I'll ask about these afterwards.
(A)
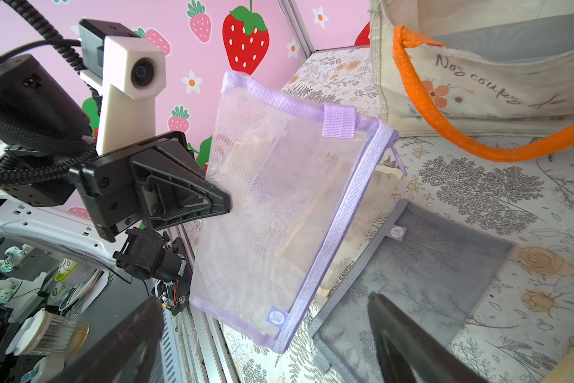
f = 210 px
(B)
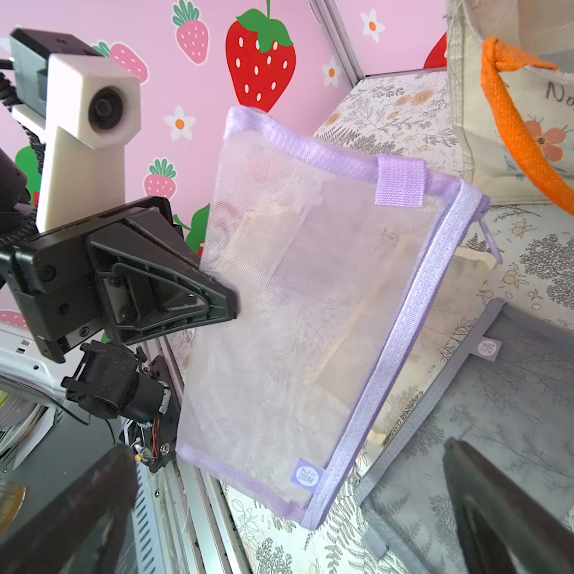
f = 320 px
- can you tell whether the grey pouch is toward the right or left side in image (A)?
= right
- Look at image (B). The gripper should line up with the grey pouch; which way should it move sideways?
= right
